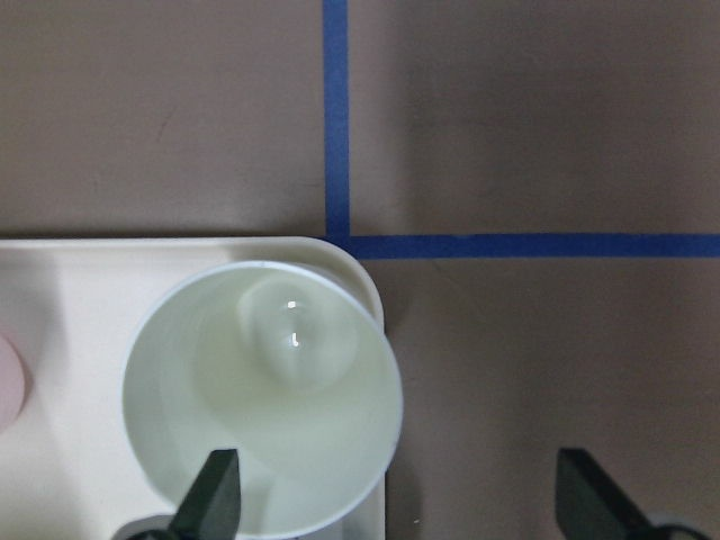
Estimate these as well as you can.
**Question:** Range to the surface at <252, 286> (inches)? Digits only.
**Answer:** 8.4

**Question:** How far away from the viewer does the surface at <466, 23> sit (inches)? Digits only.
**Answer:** 8.0

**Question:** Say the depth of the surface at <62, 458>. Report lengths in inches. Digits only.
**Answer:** 9.0

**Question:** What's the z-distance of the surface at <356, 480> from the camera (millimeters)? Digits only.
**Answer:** 153

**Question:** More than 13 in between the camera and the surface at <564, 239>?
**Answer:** No

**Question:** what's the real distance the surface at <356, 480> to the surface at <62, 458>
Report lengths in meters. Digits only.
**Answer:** 0.151

